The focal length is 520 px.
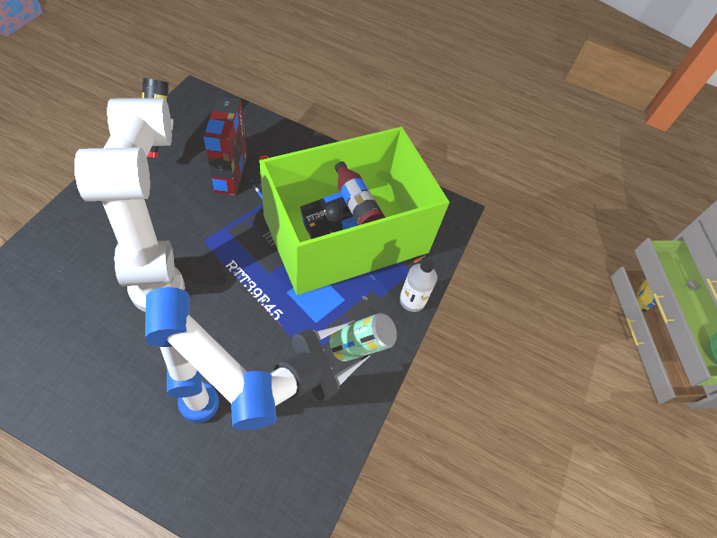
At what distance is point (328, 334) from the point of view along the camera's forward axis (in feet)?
2.990

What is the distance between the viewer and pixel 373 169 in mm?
1428

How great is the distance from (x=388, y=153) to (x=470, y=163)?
1304mm

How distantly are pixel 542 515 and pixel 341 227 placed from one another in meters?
1.243

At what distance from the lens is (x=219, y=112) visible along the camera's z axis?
130.6cm

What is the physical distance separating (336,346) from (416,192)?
542 millimetres

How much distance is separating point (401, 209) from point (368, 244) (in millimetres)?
282

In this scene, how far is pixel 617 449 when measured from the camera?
191.9 cm

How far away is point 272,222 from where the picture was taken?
51.73 inches

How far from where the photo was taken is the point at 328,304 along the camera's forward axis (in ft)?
4.267

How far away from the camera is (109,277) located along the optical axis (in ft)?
4.182

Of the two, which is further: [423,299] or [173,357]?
[423,299]

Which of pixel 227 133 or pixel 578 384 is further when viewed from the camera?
pixel 578 384

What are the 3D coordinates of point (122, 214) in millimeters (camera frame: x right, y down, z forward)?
(-452, -104, 996)

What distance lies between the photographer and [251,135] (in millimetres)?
1567

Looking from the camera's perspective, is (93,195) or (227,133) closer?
(93,195)

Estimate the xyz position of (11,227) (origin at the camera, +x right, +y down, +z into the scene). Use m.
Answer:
(-1.420, -0.170, 2.127)
